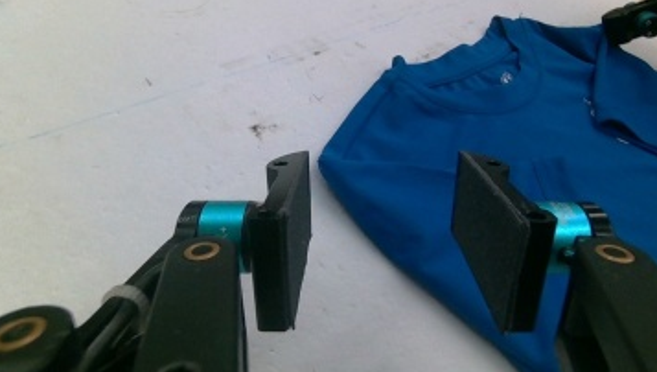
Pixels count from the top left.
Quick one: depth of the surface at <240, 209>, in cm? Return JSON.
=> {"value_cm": 8.6}
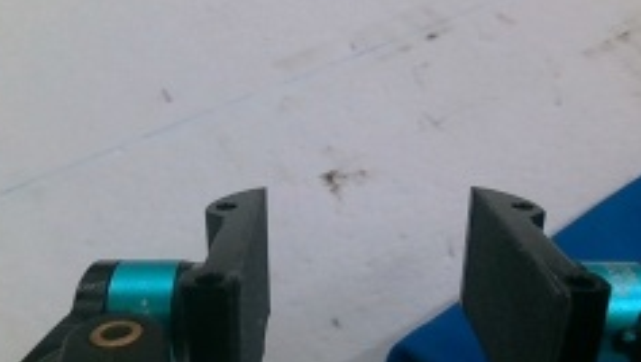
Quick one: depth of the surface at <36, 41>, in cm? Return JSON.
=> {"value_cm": 19.2}
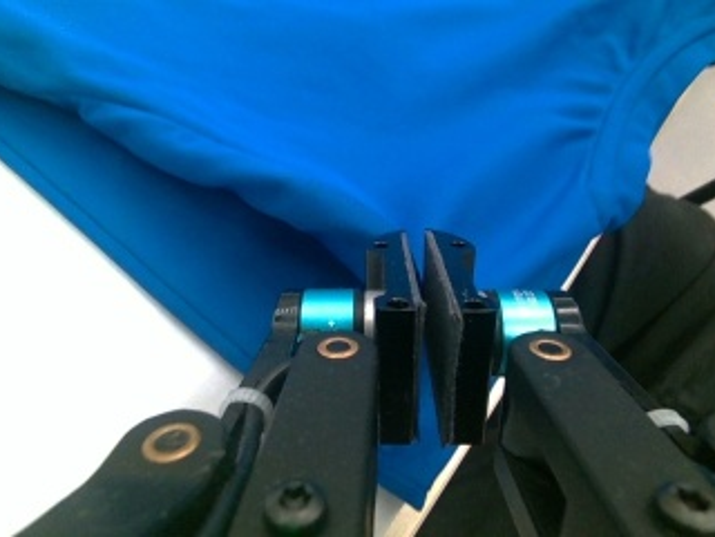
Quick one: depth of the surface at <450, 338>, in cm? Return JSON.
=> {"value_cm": 8.2}
